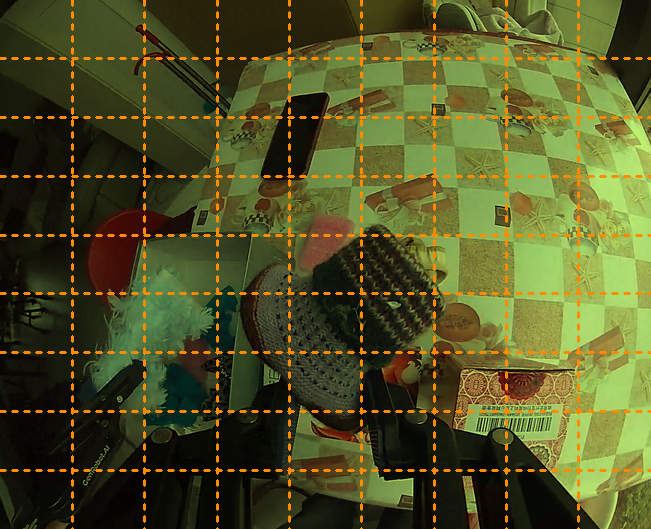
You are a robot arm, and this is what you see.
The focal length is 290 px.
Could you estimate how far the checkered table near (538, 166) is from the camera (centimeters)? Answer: 27
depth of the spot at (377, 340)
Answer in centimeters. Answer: 9
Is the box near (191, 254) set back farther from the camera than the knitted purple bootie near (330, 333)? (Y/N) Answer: Y
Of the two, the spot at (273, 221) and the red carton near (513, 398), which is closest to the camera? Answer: red carton near (513, 398)
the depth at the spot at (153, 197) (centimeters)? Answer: 140
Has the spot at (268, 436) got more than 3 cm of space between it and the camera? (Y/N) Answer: Y
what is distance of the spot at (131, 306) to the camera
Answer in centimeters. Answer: 18
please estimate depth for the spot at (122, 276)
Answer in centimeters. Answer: 68
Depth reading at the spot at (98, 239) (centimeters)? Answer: 62
